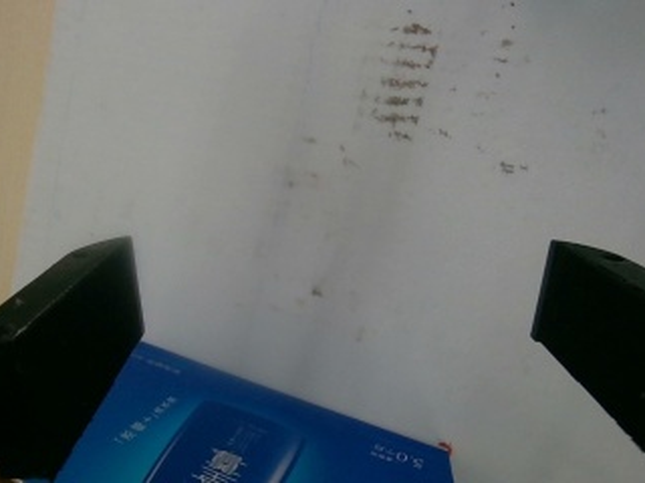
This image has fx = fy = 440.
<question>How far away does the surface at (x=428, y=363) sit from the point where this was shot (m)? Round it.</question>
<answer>0.29 m or so.</answer>
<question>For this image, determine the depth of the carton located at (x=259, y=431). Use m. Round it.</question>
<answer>I'd estimate 0.25 m.</answer>
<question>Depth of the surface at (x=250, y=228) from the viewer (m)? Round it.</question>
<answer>0.30 m, roughly.</answer>
